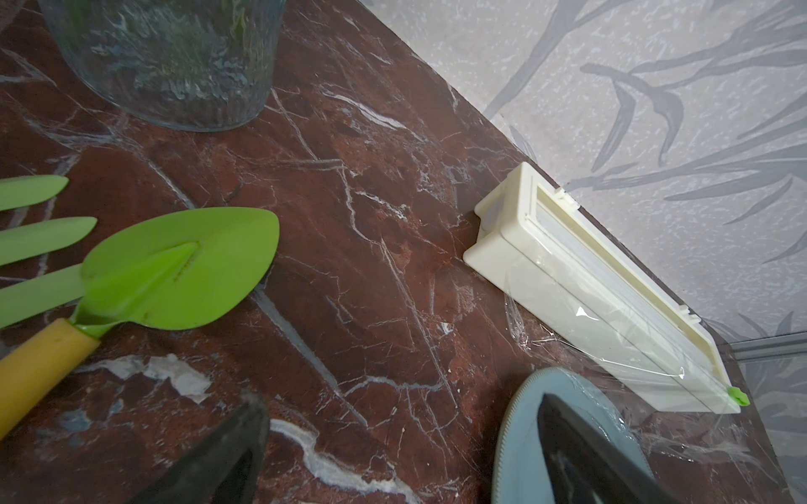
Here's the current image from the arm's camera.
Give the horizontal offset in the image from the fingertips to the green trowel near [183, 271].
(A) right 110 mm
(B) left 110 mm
B
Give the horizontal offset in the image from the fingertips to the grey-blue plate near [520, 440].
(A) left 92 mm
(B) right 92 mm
B
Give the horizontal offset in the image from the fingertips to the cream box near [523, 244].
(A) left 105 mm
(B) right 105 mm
B
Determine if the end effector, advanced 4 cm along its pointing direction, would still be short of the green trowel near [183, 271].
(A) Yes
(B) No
A
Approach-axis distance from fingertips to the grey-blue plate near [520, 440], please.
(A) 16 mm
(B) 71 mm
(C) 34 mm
B
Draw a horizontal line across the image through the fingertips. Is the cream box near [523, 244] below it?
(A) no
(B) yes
A
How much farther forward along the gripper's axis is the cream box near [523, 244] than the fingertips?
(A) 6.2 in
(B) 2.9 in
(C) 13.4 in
A
